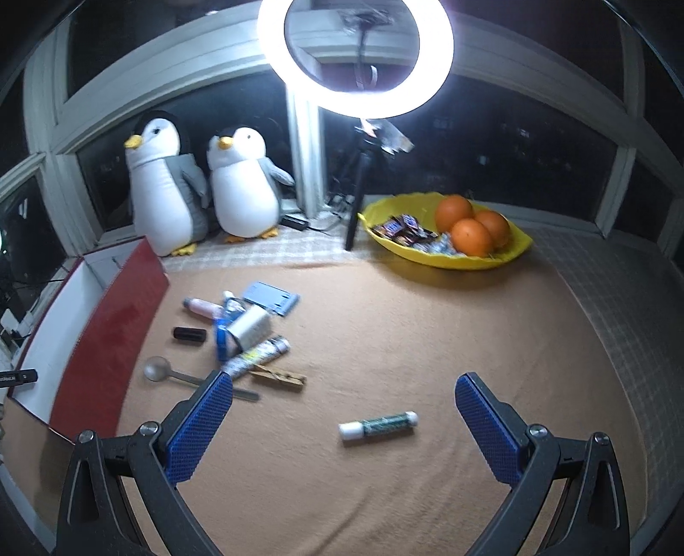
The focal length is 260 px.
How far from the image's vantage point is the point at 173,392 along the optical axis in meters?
0.25

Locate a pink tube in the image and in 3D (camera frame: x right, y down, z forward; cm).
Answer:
(203, 307), at (-18.9, 1.4, 32.2)

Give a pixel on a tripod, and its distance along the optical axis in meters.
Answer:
(357, 205), 0.407 meters

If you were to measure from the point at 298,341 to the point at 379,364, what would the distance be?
0.320ft

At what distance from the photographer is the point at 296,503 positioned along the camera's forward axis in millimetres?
176

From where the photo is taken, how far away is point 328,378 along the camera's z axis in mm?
269

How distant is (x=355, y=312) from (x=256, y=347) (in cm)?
13.1

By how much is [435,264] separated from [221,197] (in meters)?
0.37

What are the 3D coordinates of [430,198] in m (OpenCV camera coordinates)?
(0.170, -0.193, 0.473)

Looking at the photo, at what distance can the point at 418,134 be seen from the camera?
44.8cm

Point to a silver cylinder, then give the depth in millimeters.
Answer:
(250, 328), 281 millimeters

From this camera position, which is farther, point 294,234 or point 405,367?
point 294,234

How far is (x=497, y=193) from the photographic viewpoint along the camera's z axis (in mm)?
526

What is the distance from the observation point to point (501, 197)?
1.747 feet

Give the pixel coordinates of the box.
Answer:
(116,325)

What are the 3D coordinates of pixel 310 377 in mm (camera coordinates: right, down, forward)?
(-35, 86, 271)

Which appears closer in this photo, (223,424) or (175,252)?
(223,424)

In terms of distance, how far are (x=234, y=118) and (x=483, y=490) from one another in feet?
2.24

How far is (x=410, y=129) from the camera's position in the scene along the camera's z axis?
441mm

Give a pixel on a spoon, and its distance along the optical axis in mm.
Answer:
[156, 369], 259 mm

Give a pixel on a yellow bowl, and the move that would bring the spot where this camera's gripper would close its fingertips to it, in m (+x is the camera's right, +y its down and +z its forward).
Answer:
(505,257), offset (0.268, -0.102, 0.247)

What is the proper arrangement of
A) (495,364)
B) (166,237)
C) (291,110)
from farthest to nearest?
1. (166,237)
2. (291,110)
3. (495,364)

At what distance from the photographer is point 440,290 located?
0.36 meters
